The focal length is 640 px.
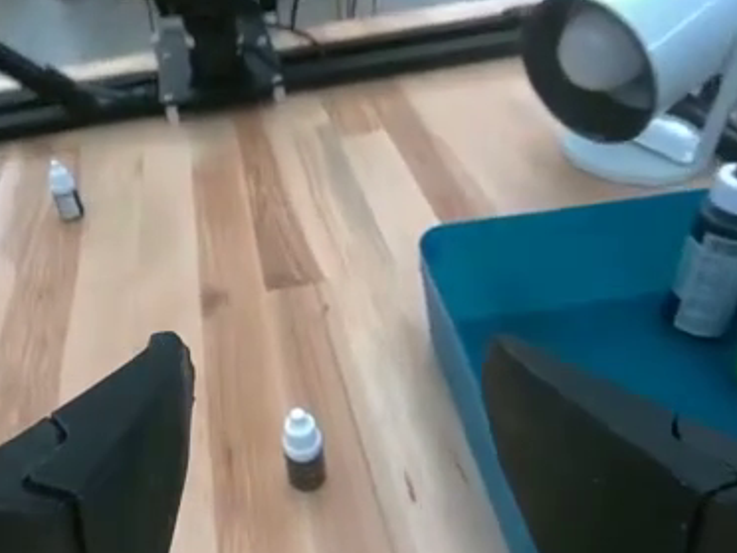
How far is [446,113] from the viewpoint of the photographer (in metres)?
0.600

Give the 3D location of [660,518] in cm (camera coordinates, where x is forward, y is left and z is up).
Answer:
(7.0, -2.9, -2.4)

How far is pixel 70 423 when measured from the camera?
2.73 inches

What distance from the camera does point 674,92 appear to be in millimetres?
426

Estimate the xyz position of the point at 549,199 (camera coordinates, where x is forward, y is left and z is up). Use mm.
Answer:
(494, -131, 58)

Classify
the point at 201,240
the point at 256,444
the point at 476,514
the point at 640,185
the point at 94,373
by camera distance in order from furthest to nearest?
1. the point at 640,185
2. the point at 201,240
3. the point at 94,373
4. the point at 256,444
5. the point at 476,514

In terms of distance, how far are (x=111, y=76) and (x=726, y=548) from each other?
0.715 m

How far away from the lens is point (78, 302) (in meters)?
0.415

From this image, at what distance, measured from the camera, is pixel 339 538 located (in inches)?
11.64

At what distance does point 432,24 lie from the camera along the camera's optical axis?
0.710 metres

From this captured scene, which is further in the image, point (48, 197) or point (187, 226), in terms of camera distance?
point (48, 197)

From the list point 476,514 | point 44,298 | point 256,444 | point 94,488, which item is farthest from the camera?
point 44,298

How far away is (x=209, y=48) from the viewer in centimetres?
59.7

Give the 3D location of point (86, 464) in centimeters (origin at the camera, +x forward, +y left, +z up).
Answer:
(6.1, 2.8, -1.9)

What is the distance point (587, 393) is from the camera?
86mm

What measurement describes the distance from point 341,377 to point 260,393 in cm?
4.7

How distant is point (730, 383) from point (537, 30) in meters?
0.255

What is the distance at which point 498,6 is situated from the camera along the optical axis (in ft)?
2.577

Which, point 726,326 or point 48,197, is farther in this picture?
point 48,197

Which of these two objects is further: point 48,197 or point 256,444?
point 48,197

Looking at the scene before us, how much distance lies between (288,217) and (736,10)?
31.9 centimetres

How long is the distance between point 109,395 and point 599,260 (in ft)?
1.148

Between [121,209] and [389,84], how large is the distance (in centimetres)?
30.4
